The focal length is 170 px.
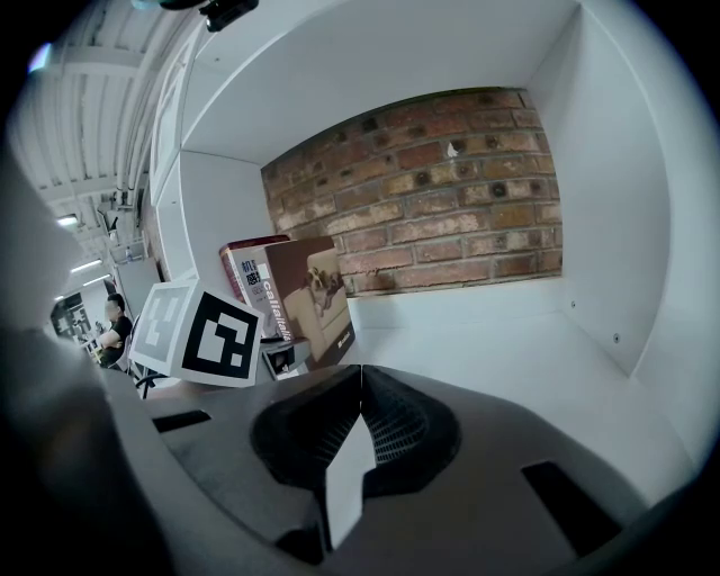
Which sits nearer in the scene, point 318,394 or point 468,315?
point 318,394

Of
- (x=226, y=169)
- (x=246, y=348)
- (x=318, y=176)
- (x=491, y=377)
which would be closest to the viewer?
(x=246, y=348)

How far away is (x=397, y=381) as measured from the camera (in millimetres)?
81

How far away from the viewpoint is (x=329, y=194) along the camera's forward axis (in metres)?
0.43

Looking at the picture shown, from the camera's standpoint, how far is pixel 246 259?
28.9 centimetres

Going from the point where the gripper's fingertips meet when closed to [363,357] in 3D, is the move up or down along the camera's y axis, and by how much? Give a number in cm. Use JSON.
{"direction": "down", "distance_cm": 9.1}

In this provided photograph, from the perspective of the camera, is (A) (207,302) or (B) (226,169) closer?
(A) (207,302)

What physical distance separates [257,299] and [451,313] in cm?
40.6

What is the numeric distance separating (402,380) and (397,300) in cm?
31.9

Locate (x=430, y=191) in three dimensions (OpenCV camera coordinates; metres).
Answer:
(0.160, -0.216, 0.353)

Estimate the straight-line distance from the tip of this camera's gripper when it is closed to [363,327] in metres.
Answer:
0.34

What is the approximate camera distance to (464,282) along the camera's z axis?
15.37 inches

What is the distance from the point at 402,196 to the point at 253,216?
1.229 feet

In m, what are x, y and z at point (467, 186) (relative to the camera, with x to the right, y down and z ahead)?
(0.241, -0.224, 0.320)

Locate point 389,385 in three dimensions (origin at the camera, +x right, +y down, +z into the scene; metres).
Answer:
(0.015, 0.052, 0.080)

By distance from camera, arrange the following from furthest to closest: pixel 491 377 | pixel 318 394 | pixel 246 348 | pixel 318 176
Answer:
pixel 318 176 > pixel 491 377 > pixel 246 348 > pixel 318 394

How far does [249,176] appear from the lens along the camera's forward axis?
14.10 inches

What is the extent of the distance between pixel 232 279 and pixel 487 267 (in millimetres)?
568

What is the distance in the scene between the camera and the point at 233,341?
0.10 meters

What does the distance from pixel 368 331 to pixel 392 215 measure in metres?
0.29

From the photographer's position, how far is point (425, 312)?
0.38 m

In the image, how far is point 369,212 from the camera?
41.7cm

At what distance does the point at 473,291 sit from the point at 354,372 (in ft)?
1.11

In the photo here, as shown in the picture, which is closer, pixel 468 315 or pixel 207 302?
pixel 207 302

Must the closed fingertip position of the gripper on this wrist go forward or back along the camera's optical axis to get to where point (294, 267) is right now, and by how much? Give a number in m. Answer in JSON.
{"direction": "forward", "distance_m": 0.132}

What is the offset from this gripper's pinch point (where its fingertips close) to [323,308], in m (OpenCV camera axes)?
(-0.060, -0.010, 0.185)

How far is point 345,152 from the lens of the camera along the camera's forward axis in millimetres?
383
